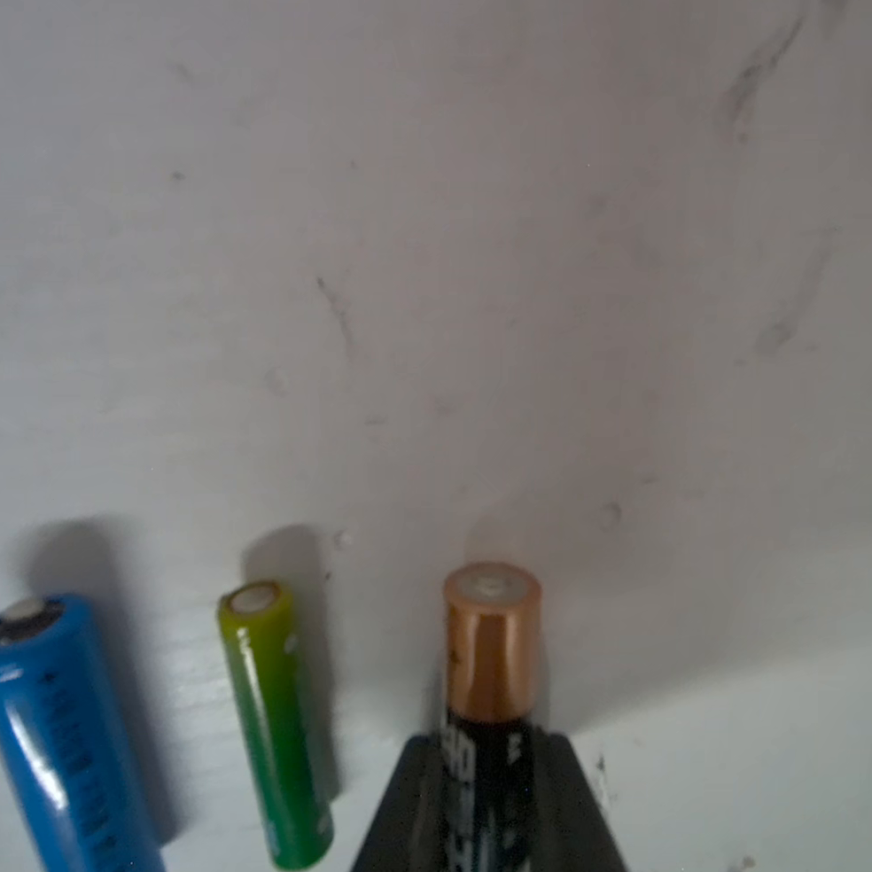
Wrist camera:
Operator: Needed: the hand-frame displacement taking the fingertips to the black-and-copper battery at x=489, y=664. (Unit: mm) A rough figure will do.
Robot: right by 1 mm, up by 26 mm and back by 5 mm
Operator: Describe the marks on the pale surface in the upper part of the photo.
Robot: The surface has faint dark scuffs, streaks and small specks scattered across it.
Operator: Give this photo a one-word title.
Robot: Batteries
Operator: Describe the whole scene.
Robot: Three cylindrical batteries are near the bottom of the view on a pale, scuffed surface: a blue one on the left, a slim green one beside it, and a black one with a copper-coloured end further right. The dark gripper fingers are on either side of the black and copper one. Most of the surface above them is empty, with soft shadows falling across it.
